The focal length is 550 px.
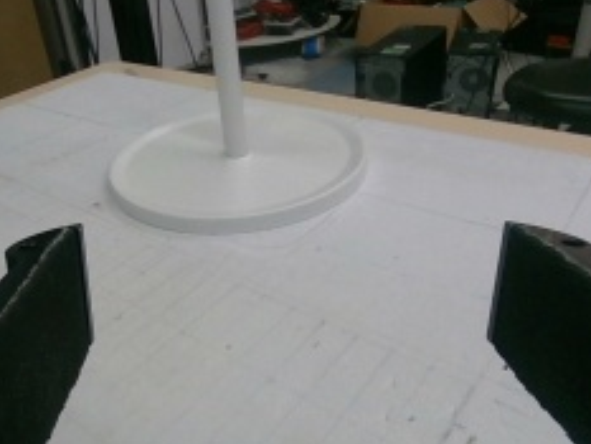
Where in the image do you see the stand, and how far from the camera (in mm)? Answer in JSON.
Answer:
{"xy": [242, 166], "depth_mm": 433}

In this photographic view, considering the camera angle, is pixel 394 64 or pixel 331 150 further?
pixel 394 64

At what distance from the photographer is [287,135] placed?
480 millimetres

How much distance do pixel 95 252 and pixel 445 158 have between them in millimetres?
277

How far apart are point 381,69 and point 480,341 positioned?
160.8 cm

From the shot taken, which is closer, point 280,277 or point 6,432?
point 6,432

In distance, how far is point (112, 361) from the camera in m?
0.271

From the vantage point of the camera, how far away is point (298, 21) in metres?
3.189

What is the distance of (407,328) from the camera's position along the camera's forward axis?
288mm

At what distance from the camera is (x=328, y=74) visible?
2850mm

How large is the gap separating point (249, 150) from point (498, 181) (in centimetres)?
19.0

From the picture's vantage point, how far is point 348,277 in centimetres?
32.4

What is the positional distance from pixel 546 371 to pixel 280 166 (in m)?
0.348

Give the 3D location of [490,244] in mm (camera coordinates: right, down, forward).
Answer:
(117, 14, 348)

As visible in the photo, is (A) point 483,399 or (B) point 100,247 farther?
(B) point 100,247

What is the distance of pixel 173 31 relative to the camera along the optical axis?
94.62 inches

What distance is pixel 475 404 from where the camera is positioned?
246 mm

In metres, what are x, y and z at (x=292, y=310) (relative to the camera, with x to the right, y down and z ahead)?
(-0.002, 0.048, 0.301)
